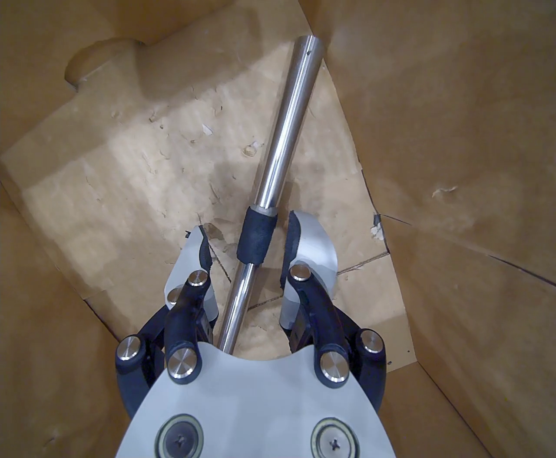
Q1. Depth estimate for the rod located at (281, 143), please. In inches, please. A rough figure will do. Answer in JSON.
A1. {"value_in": 5}

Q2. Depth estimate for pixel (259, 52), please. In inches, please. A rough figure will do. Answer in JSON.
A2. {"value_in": 4}

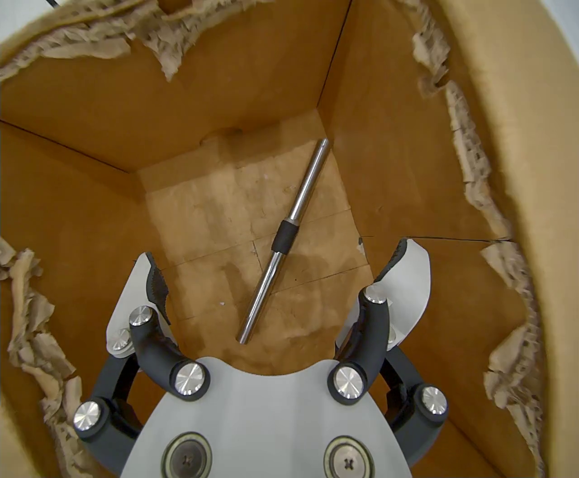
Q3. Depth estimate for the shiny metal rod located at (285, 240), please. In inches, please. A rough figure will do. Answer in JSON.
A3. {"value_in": 9}

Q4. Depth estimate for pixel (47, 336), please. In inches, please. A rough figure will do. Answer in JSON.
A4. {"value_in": 4}

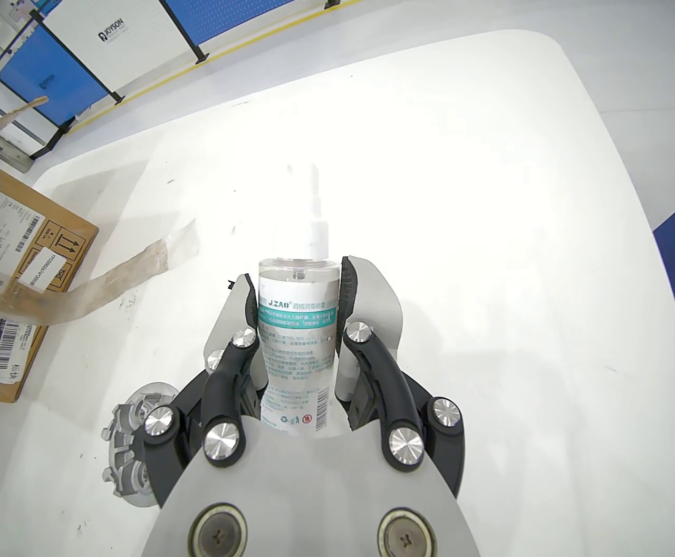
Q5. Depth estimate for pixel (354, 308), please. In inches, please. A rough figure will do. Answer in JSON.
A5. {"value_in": 4}

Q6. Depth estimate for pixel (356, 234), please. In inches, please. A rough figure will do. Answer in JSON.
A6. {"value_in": 8}

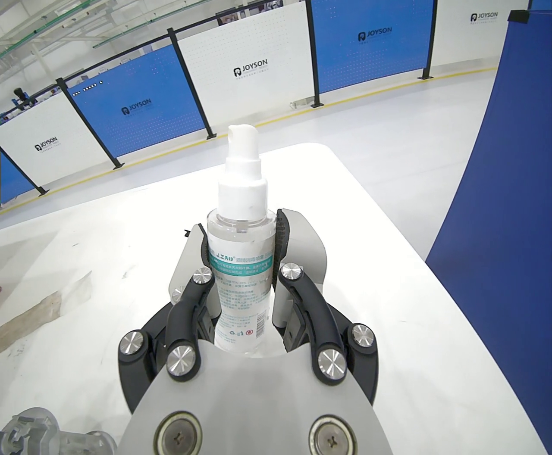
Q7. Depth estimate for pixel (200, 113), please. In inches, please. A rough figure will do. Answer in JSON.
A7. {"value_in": 104}

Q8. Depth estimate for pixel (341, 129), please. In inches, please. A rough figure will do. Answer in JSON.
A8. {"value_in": 80}

